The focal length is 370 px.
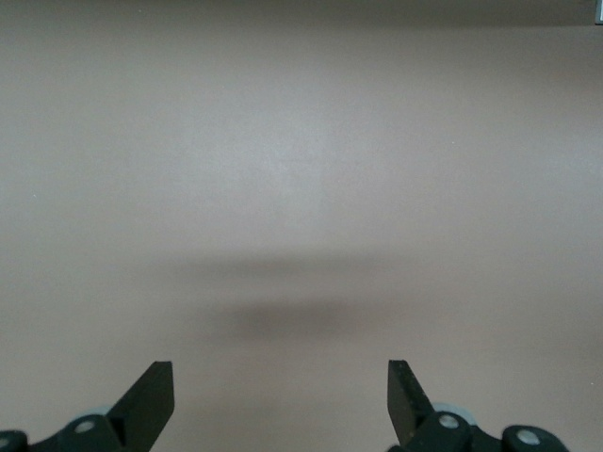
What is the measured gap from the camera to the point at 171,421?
51.8cm

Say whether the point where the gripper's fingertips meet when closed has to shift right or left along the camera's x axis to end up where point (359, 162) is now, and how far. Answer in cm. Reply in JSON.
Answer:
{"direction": "right", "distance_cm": 8.4}

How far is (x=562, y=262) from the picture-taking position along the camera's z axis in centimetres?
52.5

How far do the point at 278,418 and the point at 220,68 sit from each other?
49.2 cm

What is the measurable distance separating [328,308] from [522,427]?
41.9 cm

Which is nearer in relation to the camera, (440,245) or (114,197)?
(114,197)

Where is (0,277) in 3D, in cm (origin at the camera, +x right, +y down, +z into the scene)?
(-40.7, 6.3, 48.5)

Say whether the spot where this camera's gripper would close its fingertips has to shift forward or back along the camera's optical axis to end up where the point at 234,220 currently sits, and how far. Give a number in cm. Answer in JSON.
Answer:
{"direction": "forward", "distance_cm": 32.9}

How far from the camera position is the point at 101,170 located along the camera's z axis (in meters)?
0.475

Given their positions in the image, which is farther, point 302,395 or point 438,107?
point 302,395

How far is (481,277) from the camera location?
52.1 cm

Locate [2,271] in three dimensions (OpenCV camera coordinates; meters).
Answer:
(-0.404, 0.056, 0.484)

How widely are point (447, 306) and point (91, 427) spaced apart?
0.500 metres

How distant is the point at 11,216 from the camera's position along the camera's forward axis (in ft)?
1.562

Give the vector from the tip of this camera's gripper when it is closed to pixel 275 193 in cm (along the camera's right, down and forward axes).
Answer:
(-2.8, -11.1, 32.7)

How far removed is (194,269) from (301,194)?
0.178 meters

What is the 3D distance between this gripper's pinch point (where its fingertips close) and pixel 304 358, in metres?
0.377

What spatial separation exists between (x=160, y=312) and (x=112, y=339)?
7.8 centimetres

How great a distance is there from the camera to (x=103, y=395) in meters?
0.510

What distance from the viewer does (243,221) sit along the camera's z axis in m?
0.494

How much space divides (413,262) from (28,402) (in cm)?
57.2

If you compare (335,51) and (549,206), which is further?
(549,206)

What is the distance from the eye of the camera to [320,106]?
0.481 meters

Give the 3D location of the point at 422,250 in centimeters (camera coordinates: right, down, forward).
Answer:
(16.6, 2.9, 51.2)

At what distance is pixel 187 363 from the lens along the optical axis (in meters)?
0.513
